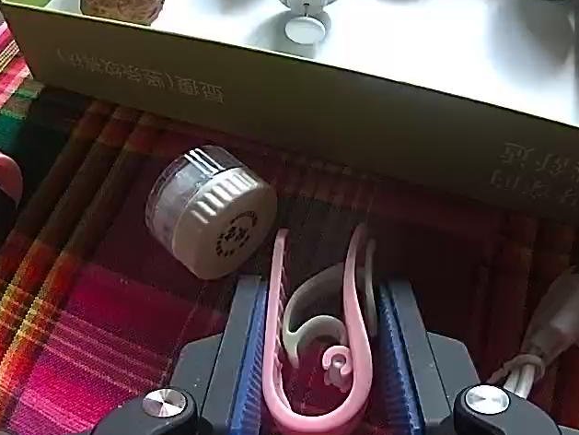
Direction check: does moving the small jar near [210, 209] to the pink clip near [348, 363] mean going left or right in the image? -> right
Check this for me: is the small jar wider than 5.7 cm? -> nope
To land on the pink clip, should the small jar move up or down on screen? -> down
